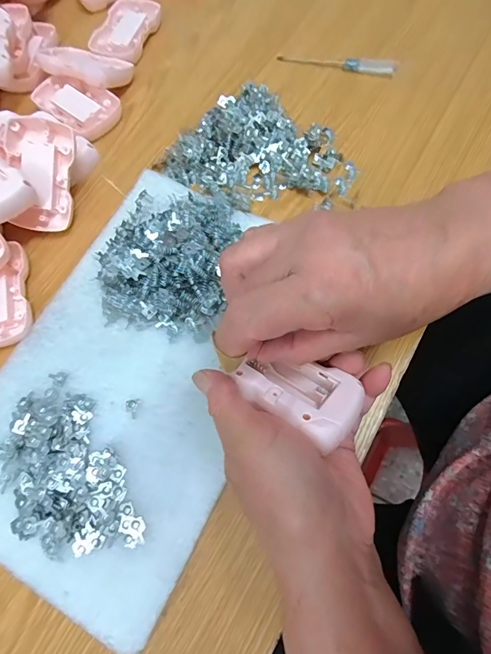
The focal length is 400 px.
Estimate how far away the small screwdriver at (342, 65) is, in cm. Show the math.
Edge pixels: (277, 60), (397, 67)
Physical size across the line of sight ≈ 12.0 cm
Size in pixels = √((397 − 277)² + (67 − 60)²) = 120 px
Distance = focal length × physical size ÷ size in pixels = 400 × 12.0 ÷ 120 = 40.0 cm
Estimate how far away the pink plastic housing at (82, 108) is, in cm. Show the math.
Edge pixels: (44, 80), (114, 126)
Physical size across the line of sight ≈ 8.4 cm
Size in pixels = √((114 − 44)² + (126 − 80)²) = 84 px
Distance = focal length × physical size ÷ size in pixels = 400 × 8.4 ÷ 84 = 40.0 cm
